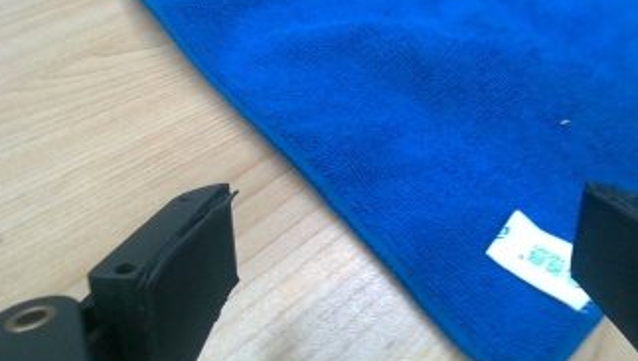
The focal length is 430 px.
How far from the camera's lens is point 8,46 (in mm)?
218

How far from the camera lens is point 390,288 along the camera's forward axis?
140 mm

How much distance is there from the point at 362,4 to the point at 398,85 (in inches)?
2.25

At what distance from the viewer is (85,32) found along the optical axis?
221 mm

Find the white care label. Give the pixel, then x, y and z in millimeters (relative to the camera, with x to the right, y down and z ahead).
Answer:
(542, 261), at (77, 28, 141)

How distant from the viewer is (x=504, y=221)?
0.491ft

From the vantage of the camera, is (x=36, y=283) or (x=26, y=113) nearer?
(x=36, y=283)

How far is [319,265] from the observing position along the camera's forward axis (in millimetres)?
146

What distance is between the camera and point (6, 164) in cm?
17.8

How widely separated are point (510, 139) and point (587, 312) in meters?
0.07

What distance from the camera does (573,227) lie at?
146 mm

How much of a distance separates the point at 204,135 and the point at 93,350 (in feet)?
0.41

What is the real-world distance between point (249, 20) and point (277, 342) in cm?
15.3

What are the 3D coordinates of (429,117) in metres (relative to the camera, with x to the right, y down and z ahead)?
(0.047, -0.027, 0.178)

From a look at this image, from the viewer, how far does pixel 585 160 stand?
0.528ft

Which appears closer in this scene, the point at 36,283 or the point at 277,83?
the point at 36,283

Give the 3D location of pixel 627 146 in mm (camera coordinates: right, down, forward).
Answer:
(125, -14, 162)

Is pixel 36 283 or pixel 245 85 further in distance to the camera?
pixel 245 85
